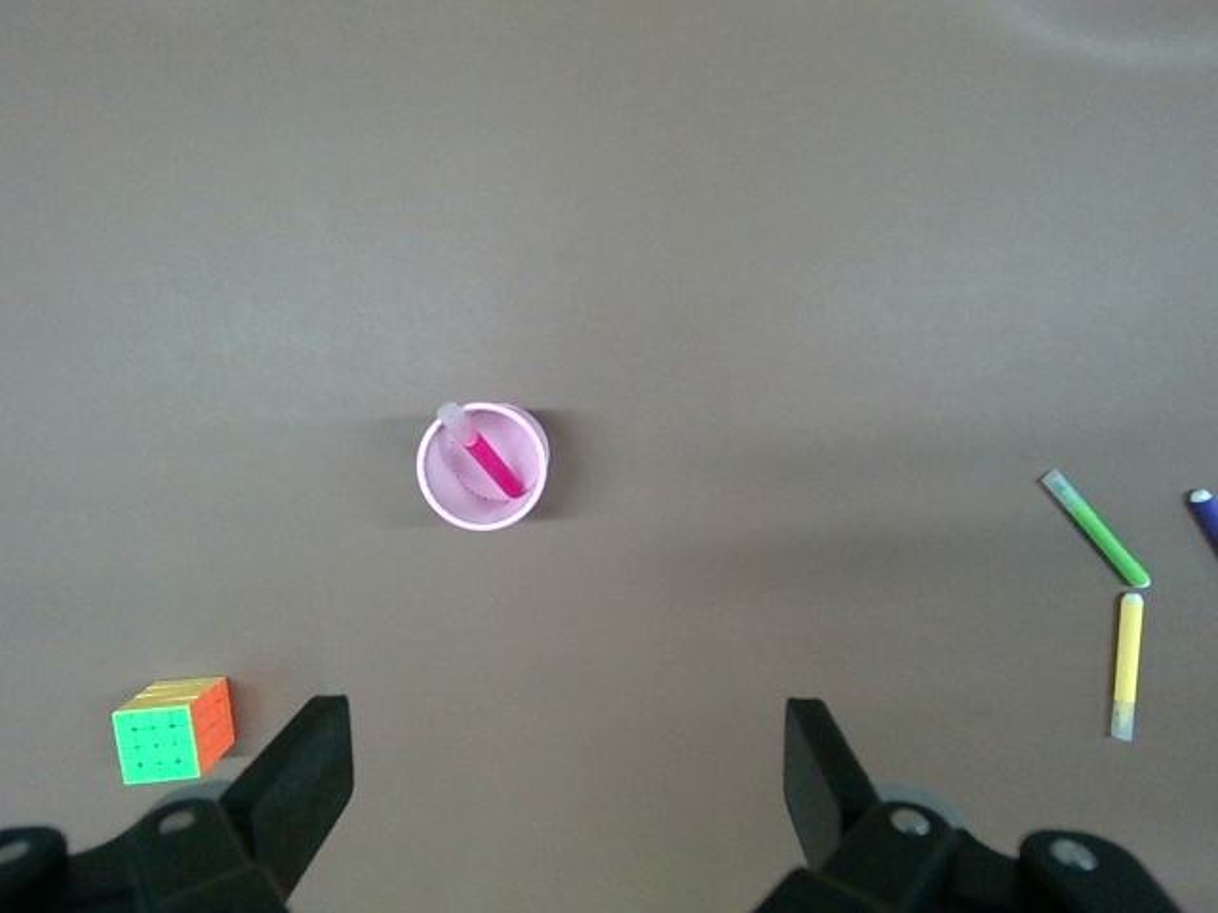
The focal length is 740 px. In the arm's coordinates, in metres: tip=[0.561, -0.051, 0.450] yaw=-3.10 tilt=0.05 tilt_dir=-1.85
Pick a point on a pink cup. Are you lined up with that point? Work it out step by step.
Pink cup: at (459, 489)
Going straight down, the gripper lands at: (595, 518)
Offset right in the image ≈ -0.107 m
Offset up in the image ≈ 0.028 m
Image right, in the arm's axes = (cos(yaw), sin(yaw)) = (cos(-3.10), sin(-3.10)) = (-0.999, -0.042)
Image up, in the arm's axes = (-sin(yaw), cos(yaw)) = (0.042, -0.999)
Move = offset right × image right + offset up × image up = -0.107 × (-0.999, -0.042) + 0.028 × (0.042, -0.999) = (0.108, -0.023) m
New position = tip + move = (0.561, -0.051) + (0.108, -0.023) = (0.669, -0.074) m
Distance to move = √(0.108² + (-0.023)²) = 0.110 m
Lined up (within 0.02 m)? 0.110 ≥ 0.02, so no
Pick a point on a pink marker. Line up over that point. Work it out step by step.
Pink marker: at (453, 419)
Going straight down, the gripper lands at: (595, 518)
Offset right in the image ≈ -0.092 m
Offset up in the image ≈ 0.082 m
Image right, in the arm's axes = (cos(yaw), sin(yaw)) = (cos(-3.10), sin(-3.10)) = (-0.999, -0.042)
Image up, in the arm's axes = (-sin(yaw), cos(yaw)) = (0.042, -0.999)
Move = offset right × image right + offset up × image up = -0.092 × (-0.999, -0.042) + 0.082 × (0.042, -0.999) = (0.095, -0.078) m
New position = tip + move = (0.561, -0.051) + (0.095, -0.078) = (0.656, -0.129) m
Distance to move = √(0.095² + (-0.078)²) = 0.123 m
Lined up before the move (within 0.02 m)? 0.123 ≥ 0.02, so no
